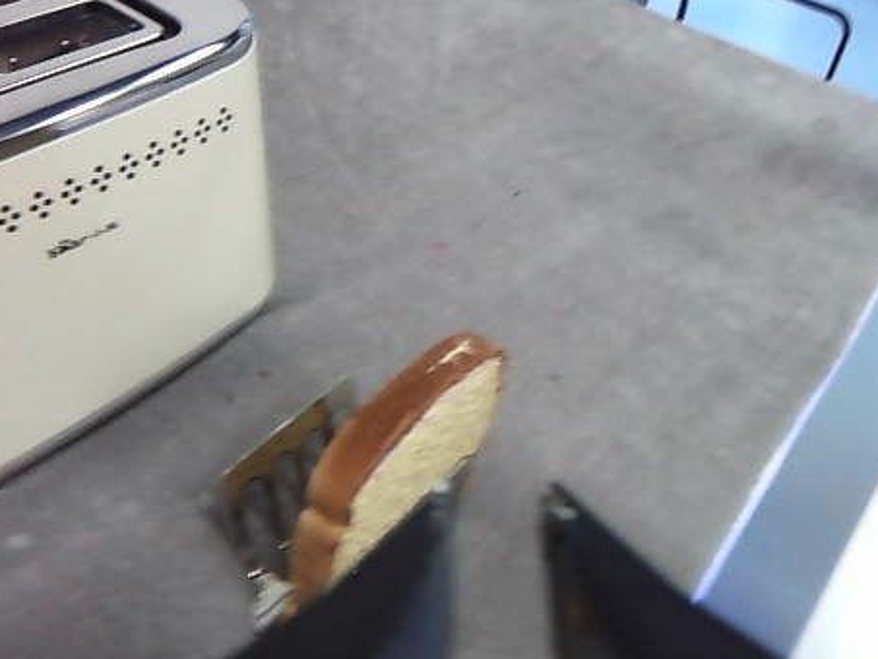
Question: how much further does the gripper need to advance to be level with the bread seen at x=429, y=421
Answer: About 0.167 m along the axis.

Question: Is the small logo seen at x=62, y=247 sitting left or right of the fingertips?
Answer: Left, that's it.

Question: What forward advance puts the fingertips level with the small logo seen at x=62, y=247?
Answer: 0.237 m along the approach axis.

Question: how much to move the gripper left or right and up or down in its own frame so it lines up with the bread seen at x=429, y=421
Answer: It's 0.025 m left and 0.066 m down in the gripper's frame.

